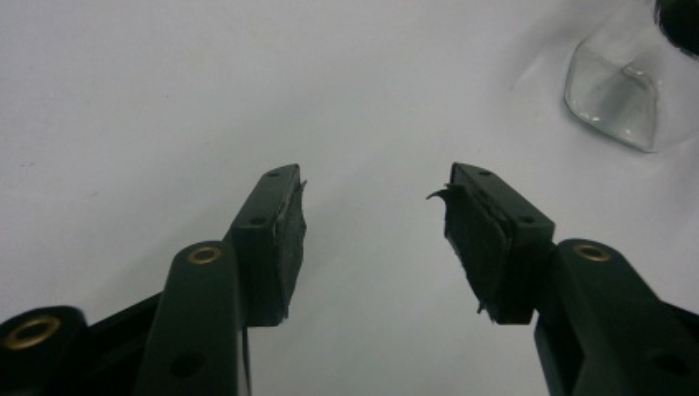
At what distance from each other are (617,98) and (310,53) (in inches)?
8.08

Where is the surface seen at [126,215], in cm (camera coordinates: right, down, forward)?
(-10.1, 0.8, 16.0)

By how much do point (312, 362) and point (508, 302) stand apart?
0.336ft

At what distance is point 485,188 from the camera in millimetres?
93

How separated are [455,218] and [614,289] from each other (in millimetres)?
48

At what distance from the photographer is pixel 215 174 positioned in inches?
6.87

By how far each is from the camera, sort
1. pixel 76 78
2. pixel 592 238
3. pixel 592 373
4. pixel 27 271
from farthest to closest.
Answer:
pixel 592 238 > pixel 76 78 > pixel 27 271 > pixel 592 373

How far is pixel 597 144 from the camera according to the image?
22.7 cm

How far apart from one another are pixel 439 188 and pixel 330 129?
6.7 cm

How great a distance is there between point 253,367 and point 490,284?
0.365 ft

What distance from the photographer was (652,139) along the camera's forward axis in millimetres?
235

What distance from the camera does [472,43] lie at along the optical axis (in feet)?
0.771

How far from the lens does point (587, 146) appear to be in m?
0.225

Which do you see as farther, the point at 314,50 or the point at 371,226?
the point at 314,50

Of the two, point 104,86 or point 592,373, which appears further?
point 104,86

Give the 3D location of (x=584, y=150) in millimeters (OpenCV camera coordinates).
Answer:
(147, -30, 223)

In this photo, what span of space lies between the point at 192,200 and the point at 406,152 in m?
0.113

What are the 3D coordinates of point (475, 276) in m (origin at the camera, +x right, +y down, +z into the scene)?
(0.032, 0.020, 0.092)

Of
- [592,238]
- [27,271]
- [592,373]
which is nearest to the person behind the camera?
[592,373]

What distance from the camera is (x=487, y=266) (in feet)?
0.280

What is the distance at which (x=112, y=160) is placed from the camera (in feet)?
0.548

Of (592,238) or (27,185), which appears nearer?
(27,185)

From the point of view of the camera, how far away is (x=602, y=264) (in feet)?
0.225
